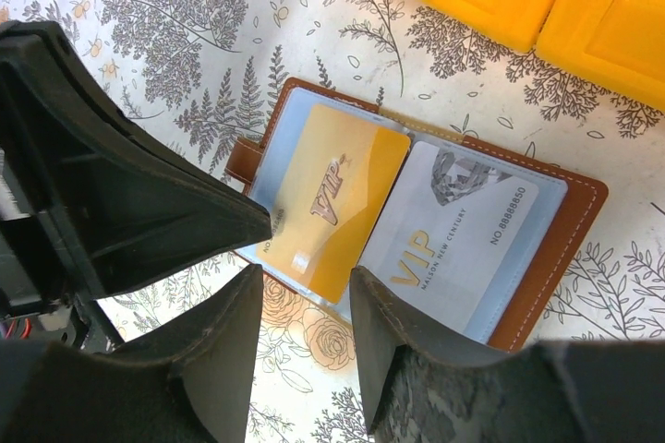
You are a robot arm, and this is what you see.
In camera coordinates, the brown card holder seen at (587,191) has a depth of 149 millimetres.
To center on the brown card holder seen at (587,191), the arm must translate right.
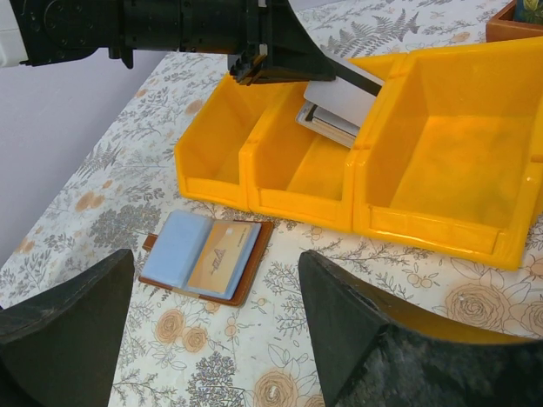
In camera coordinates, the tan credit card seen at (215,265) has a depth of 422 millimetres.
